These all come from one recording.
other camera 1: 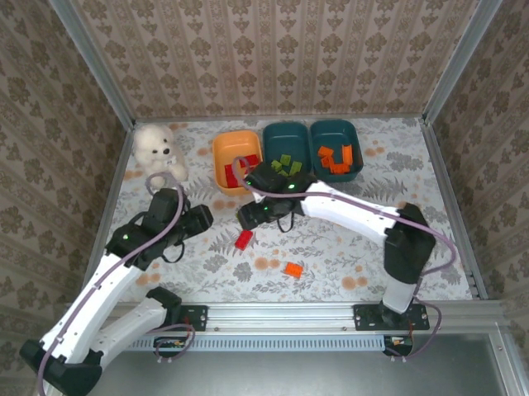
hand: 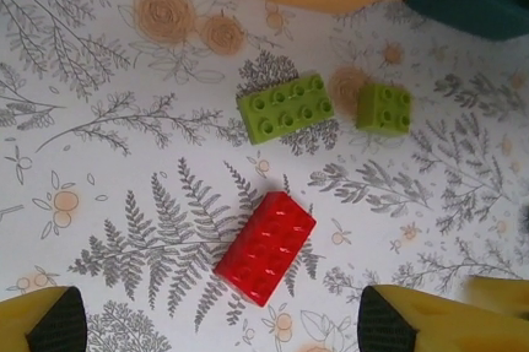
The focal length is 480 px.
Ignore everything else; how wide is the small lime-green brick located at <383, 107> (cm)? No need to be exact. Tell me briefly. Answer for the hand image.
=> The estimated width of the small lime-green brick located at <383, 107> is 4 cm.
